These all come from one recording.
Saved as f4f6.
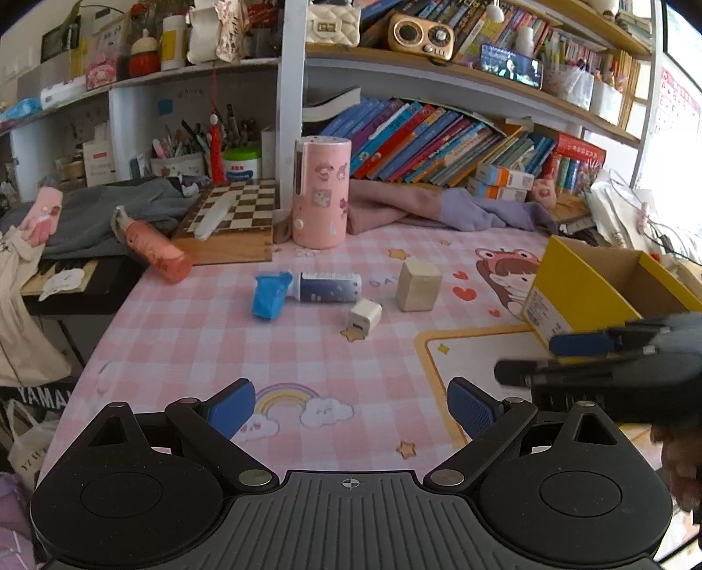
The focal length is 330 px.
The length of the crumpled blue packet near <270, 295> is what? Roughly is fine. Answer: 2 inches
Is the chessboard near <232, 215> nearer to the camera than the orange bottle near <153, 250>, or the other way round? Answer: the orange bottle
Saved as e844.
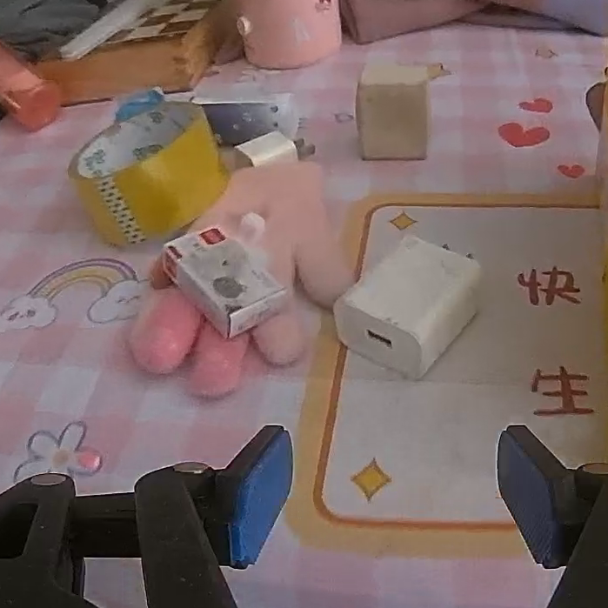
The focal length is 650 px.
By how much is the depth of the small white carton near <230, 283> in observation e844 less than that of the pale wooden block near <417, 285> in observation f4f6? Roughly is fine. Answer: 4 inches
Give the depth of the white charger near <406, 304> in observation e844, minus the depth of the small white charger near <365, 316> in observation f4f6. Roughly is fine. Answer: -3 inches
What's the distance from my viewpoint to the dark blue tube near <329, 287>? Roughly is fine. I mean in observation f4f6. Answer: 14 inches
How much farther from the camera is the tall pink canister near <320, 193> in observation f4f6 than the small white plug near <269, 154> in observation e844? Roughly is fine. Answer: 3 inches
